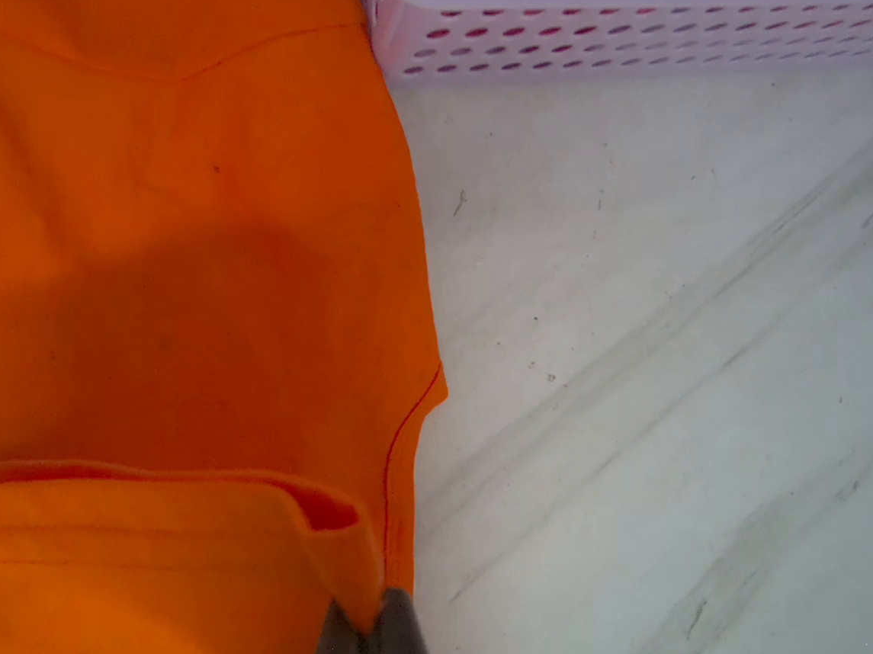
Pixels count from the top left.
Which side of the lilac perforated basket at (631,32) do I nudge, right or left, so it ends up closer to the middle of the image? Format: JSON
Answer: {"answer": "right"}
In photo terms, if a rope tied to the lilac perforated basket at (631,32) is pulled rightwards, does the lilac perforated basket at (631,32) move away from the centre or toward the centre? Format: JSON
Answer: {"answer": "away from the centre"}
